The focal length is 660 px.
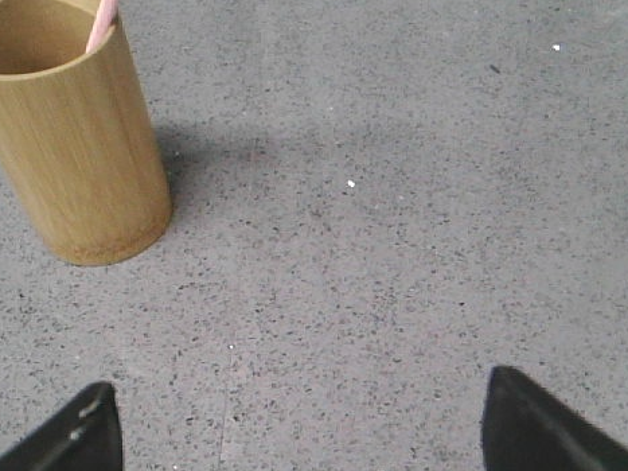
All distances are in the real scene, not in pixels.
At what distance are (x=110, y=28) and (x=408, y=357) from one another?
0.680 ft

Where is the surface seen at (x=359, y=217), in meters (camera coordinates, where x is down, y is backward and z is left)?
(-0.011, -0.391, -0.027)

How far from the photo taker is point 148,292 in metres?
0.36

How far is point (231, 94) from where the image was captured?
467 mm

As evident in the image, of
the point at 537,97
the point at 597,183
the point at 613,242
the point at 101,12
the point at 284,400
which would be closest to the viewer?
the point at 101,12

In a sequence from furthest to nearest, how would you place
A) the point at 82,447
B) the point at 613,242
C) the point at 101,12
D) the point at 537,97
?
the point at 537,97 → the point at 613,242 → the point at 101,12 → the point at 82,447

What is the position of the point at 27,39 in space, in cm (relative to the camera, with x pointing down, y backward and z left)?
(-9.7, -32.9, 14.2)

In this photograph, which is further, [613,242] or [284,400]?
[613,242]

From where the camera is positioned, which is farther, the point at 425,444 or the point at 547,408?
the point at 425,444

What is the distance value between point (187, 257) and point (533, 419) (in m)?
0.30

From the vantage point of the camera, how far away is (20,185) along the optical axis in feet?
1.05

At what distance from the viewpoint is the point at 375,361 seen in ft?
1.08

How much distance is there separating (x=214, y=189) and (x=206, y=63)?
0.13m

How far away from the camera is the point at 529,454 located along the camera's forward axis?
9.5 cm

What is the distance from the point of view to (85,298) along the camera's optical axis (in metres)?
0.36

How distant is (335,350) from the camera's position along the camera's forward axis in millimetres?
334

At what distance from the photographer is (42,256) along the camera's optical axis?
0.38m

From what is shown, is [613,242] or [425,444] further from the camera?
[613,242]

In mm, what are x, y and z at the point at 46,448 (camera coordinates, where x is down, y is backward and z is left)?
(28, -87, 35)

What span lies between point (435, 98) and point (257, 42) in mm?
144

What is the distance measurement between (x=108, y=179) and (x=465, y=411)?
0.20 meters

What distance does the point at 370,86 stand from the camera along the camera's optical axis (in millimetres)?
470

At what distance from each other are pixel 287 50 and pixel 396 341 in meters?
0.26
